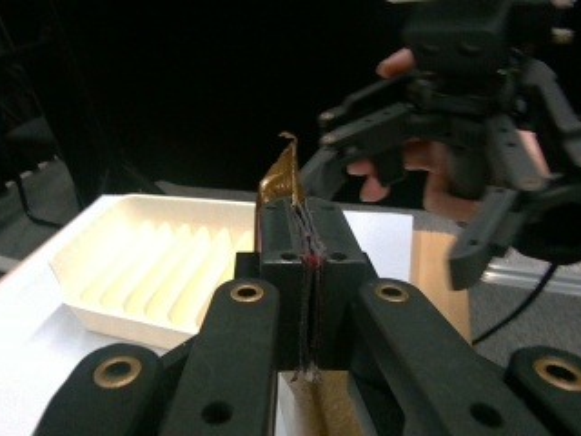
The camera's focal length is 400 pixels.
The estimated depth of the spot at column 413, row 80 from the camera is 234 millimeters.
The estimated depth of the spot at column 422, row 309 from the camera is 68 millimeters.
The estimated depth of the bag located at column 287, row 177 from the camera is 138 millimeters.
The estimated depth of the spot at column 42, row 155 from the camera is 2377 millimeters.
The estimated depth of the spot at column 222, row 100 from the camera is 1127 millimeters.
The estimated depth of the spot at column 354, row 342 from the camera is 79 millimeters.
The depth of the spot at column 496, row 275 is 1308 millimeters.
